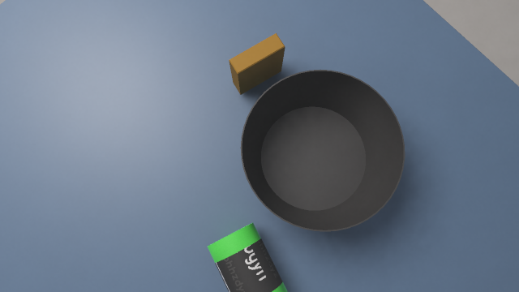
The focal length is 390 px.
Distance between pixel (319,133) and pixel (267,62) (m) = 0.09 m
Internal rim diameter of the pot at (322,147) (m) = 0.13 m
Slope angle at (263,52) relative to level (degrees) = 1°
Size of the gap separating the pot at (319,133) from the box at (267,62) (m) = 0.02 m
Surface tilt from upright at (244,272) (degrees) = 87°
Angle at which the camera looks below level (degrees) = 80°
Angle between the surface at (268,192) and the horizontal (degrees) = 71°
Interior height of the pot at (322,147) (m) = 0.05 m
